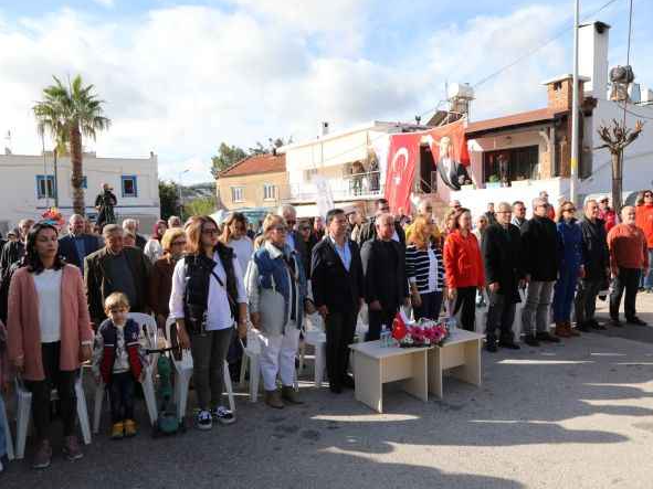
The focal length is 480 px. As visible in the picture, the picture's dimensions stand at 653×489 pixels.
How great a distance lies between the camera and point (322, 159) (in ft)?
90.1

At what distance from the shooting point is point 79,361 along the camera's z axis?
379 centimetres

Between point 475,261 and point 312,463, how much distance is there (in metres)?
3.51

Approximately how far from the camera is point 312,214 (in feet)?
89.8

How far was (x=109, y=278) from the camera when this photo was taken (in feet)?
15.4

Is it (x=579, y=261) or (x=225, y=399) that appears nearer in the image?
(x=225, y=399)

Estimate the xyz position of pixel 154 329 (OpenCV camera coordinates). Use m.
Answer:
(-1.70, 0.84, 4.77)

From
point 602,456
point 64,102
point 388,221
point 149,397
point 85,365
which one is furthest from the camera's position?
point 64,102

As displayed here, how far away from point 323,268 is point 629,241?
5.28 metres

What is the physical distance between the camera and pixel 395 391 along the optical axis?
5026 millimetres

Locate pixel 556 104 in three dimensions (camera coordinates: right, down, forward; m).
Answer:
(8.07, -4.93, 16.64)

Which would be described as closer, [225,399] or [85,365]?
[225,399]

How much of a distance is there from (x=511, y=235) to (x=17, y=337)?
541cm

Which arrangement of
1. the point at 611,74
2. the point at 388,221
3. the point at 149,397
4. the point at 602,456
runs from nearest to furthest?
the point at 602,456 → the point at 149,397 → the point at 388,221 → the point at 611,74

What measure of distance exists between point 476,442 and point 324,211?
9.71 meters

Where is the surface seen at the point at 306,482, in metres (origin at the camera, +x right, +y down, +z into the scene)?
(-0.14, 1.65, 3.32)

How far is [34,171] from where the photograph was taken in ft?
93.4

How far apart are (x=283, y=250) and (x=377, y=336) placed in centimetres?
158

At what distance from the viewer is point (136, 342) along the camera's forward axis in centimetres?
415

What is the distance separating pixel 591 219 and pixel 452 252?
2.49 metres

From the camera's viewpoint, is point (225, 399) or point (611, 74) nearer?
point (225, 399)

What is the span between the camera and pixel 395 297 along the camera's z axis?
5.23 meters

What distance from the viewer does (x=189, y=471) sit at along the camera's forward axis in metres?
3.51
